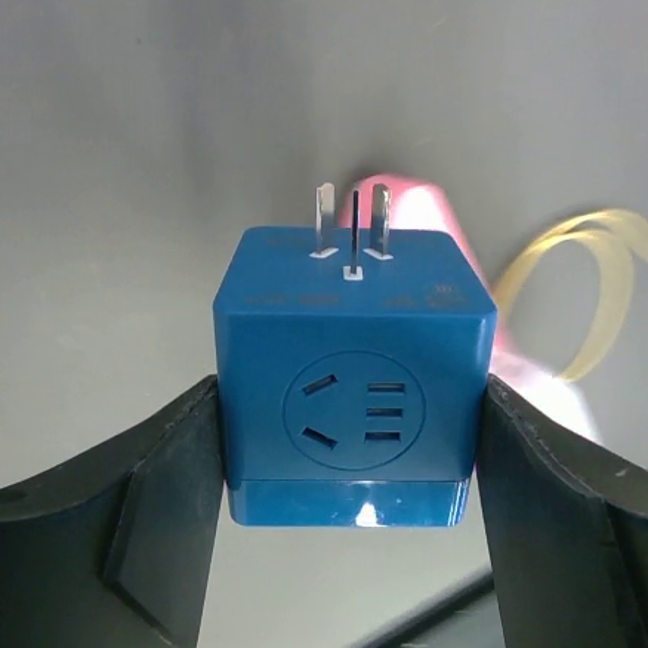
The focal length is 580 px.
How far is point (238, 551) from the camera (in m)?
0.321
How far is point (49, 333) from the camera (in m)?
0.221
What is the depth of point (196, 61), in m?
0.204
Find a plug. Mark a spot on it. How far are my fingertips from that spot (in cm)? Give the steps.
Where the fingertips would meet: at (349, 386), depth ≈ 14.9 cm
Plug: at (354, 341), depth ≈ 11.7 cm
Forward = object depth − fingertip depth = 11.7 − 14.9 = -3.2 cm
Right of the fingertips ≈ 0.1 cm
Down from the fingertips ≈ -1.3 cm
Straight-line distance = √(forward² + right² + down²) = √((-3.2)² + 0.1² + (-1.3)²) = 3.5 cm
